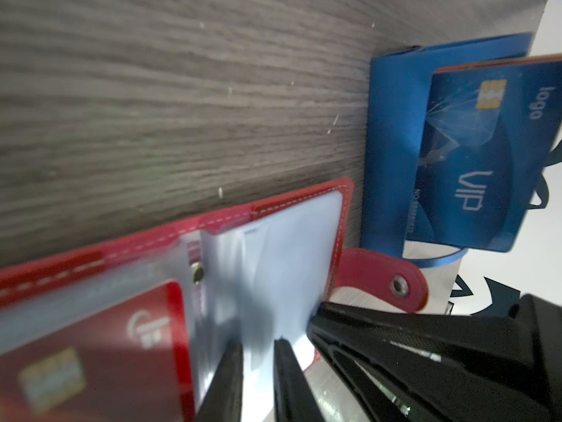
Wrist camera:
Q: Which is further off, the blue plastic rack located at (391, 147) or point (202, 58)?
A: blue plastic rack located at (391, 147)
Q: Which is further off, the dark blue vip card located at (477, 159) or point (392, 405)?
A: dark blue vip card located at (477, 159)
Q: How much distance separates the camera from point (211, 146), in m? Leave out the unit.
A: 0.07
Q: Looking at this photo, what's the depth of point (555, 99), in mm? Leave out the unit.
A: 118
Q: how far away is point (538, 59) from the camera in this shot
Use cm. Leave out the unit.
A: 12
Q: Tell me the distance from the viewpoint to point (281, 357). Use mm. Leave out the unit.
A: 82
